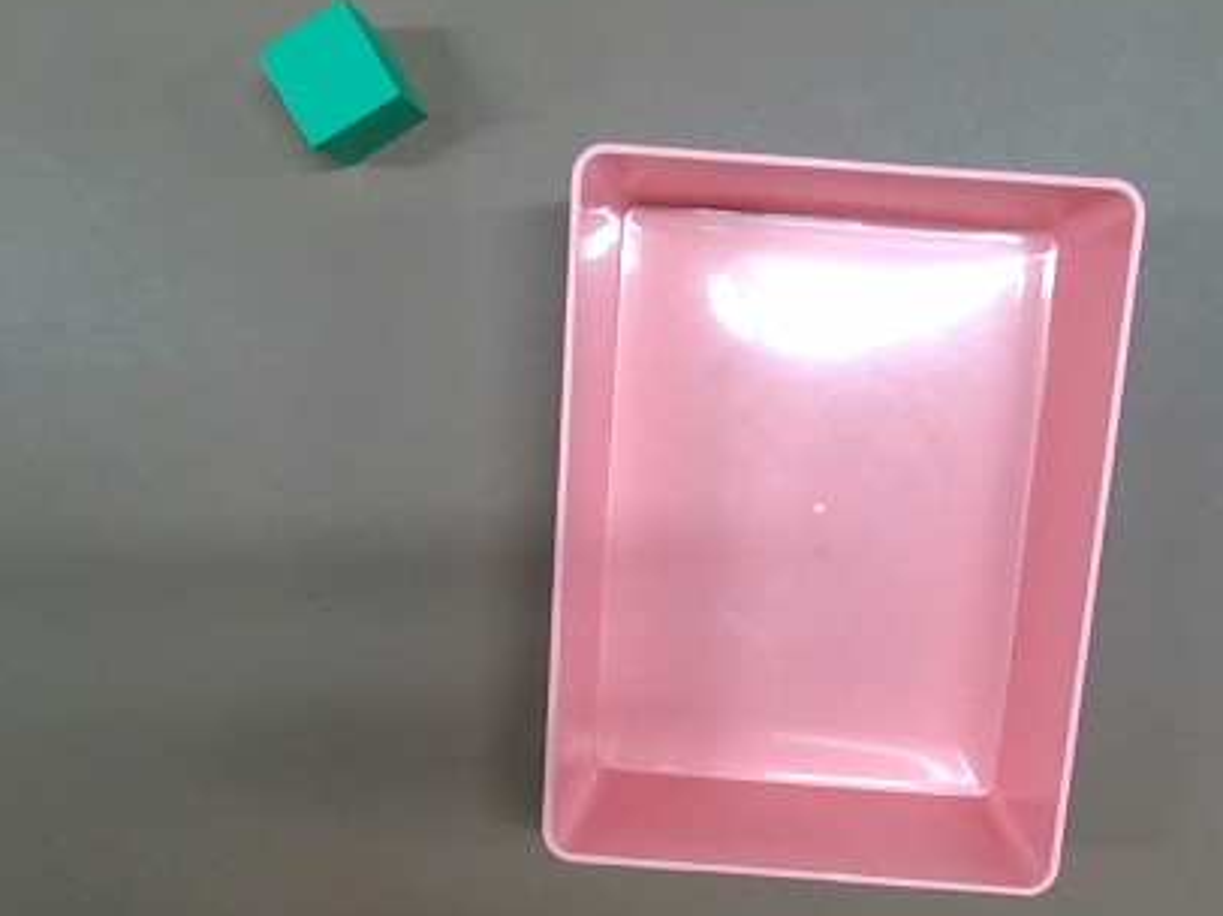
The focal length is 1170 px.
| width (the green cube at column 344, row 88) (millimetres) | 53 |
| d(the green cube at column 344, row 88, the pink plastic bin at column 841, row 390) (millimetres) | 276 |
